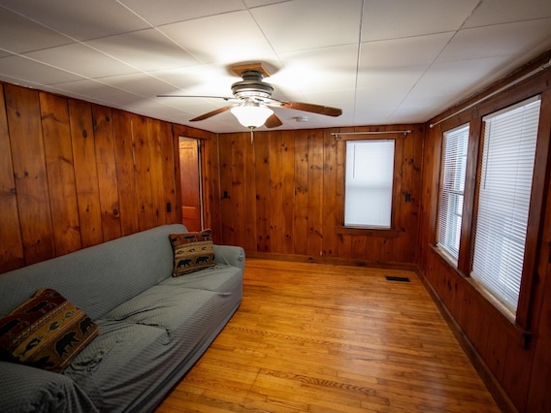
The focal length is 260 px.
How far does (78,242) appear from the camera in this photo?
2.47 metres

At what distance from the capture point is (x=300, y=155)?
14.5 ft

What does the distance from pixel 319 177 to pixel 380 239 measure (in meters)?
1.39

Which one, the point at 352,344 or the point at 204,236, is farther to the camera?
the point at 204,236

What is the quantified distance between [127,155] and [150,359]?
87.5 inches

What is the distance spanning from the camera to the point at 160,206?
11.5ft

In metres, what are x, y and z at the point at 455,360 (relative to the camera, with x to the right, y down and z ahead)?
(1.48, 1.27, 2.21)

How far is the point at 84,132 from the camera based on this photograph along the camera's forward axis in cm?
250

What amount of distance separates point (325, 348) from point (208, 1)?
2556 mm

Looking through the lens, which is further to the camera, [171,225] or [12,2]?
[171,225]

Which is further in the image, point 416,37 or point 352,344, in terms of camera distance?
point 352,344

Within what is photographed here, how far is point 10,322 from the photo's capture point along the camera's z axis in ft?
4.64

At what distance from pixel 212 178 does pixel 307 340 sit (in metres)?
3.21

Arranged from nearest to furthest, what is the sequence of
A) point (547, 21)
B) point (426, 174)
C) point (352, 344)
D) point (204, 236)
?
point (547, 21), point (352, 344), point (204, 236), point (426, 174)

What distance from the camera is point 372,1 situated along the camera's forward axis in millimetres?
1065

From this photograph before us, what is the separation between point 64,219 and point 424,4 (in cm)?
297

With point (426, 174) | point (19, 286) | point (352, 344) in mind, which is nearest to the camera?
point (19, 286)

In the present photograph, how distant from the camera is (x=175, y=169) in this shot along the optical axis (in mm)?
3721

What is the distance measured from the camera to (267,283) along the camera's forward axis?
12.2ft

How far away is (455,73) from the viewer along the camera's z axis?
6.19 feet

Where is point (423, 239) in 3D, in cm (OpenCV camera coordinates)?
(211, 48, 380)

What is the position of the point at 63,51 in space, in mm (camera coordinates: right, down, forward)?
(-1192, -869, 1460)

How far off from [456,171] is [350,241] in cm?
193
